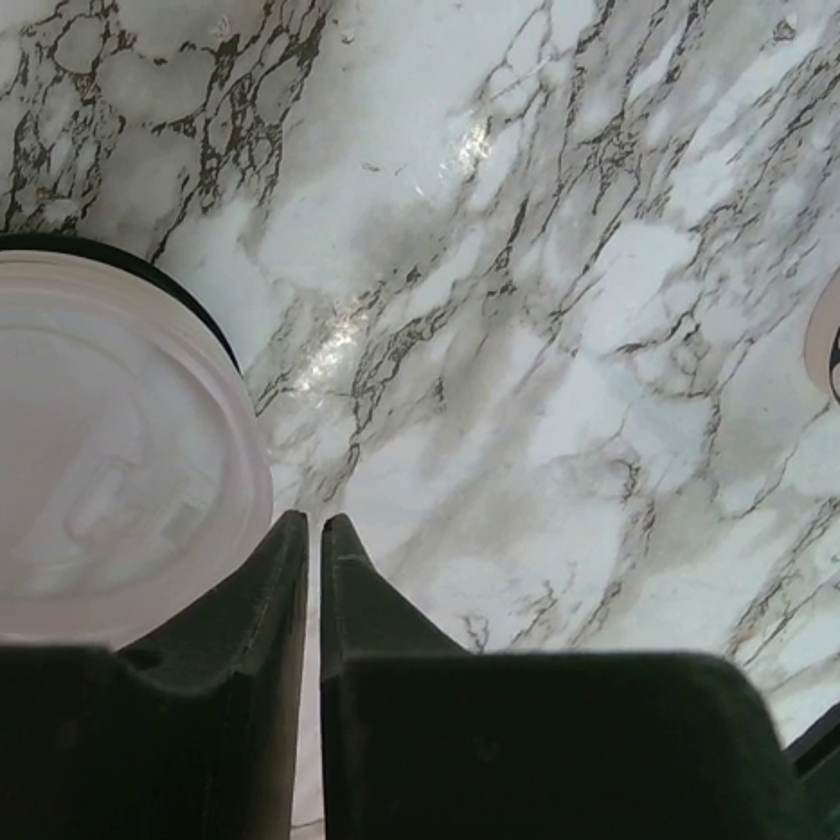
Forward gap along the approach axis between gripper tips and the round white plastic lid?

It's 2.6 centimeters.

Left or right: where is the round white plastic lid relative to the jaws?

Confirmed: left.

